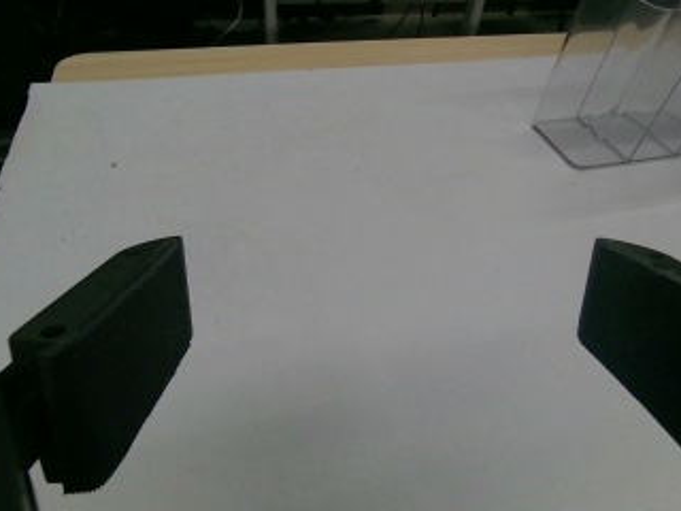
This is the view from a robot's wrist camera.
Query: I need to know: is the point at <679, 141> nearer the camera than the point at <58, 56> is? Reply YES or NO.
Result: YES.
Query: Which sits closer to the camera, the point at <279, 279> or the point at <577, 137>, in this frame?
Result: The point at <279, 279>.
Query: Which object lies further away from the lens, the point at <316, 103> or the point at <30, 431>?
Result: The point at <316, 103>.
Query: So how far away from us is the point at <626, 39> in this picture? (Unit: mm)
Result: 253 mm.
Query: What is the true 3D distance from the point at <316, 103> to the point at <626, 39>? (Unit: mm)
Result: 200 mm.
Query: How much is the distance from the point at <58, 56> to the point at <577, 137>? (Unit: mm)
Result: 1609 mm.
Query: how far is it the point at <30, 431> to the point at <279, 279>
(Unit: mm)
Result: 165 mm.
